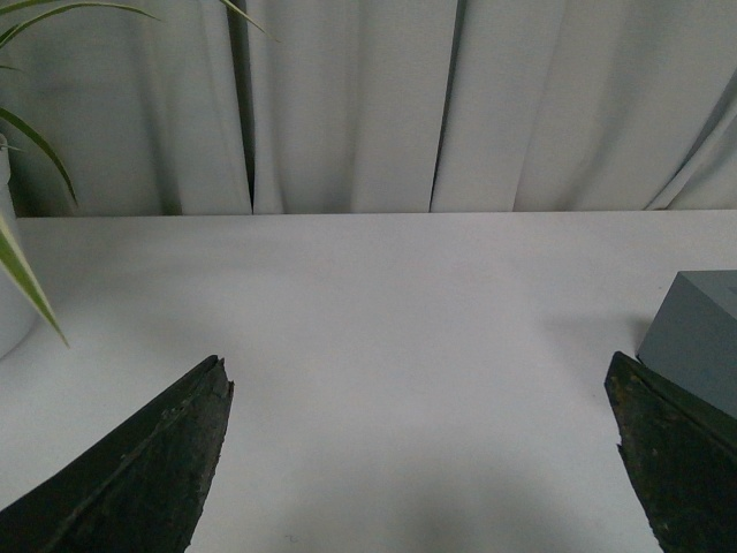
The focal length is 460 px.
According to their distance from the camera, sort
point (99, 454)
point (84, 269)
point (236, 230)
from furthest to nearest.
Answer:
point (236, 230) → point (84, 269) → point (99, 454)

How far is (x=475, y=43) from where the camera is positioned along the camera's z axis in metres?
0.438

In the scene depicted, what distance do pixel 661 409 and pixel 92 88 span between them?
0.526 m

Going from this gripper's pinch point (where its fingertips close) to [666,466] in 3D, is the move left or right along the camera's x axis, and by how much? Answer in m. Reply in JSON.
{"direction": "right", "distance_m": 0.042}

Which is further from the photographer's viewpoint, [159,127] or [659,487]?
[159,127]

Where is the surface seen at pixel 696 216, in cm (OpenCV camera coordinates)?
(42.4, -8.7, 58.8)

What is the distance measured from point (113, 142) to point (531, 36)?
434mm

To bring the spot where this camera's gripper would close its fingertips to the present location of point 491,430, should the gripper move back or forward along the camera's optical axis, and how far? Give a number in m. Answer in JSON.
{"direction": "forward", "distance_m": 0.199}

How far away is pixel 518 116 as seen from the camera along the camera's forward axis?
484mm

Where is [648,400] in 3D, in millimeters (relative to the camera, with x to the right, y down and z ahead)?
(50, 21, 82)

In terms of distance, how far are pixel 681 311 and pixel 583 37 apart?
0.296m

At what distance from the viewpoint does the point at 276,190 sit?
1.740 ft

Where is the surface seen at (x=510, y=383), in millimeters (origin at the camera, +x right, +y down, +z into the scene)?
(105, 73, 338)

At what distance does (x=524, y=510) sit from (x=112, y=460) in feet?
0.817

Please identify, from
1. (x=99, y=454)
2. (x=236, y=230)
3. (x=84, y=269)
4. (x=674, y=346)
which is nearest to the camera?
(x=99, y=454)

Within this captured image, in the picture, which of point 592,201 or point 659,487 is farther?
point 592,201

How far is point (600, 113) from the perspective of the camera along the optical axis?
505 mm

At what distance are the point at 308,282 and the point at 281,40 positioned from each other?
0.229m

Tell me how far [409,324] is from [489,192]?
9.43 inches

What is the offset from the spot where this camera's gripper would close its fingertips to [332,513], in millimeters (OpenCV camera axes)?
(-29, 105, 150)

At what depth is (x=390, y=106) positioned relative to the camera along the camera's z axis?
473 millimetres

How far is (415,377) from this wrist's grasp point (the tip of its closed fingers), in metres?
0.244

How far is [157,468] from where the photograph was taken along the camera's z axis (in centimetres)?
7.2

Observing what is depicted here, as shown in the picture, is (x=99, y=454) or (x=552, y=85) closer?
(x=99, y=454)

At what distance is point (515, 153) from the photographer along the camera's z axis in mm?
513

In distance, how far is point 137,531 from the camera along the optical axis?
0.068 metres

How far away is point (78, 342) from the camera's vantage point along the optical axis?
351 millimetres
